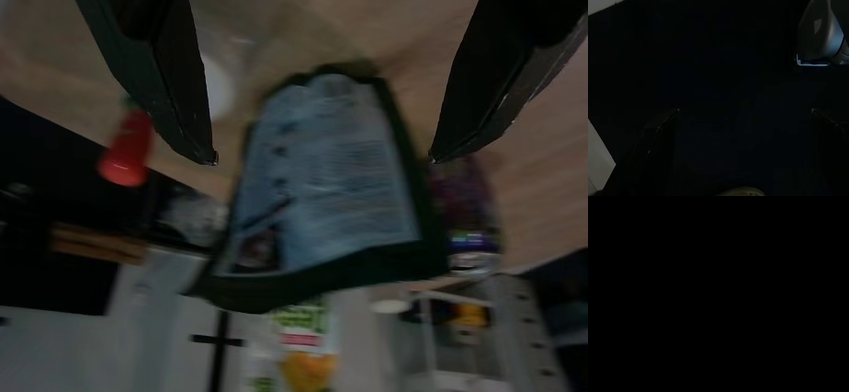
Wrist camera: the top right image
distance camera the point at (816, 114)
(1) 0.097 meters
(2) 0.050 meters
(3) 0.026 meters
1
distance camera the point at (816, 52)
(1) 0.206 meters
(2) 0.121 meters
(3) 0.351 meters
1
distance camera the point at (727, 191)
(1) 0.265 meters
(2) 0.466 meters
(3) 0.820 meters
2
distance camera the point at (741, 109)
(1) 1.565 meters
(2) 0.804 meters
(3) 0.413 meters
3
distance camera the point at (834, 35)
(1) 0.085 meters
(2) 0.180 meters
2
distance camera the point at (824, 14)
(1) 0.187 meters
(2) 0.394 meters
1
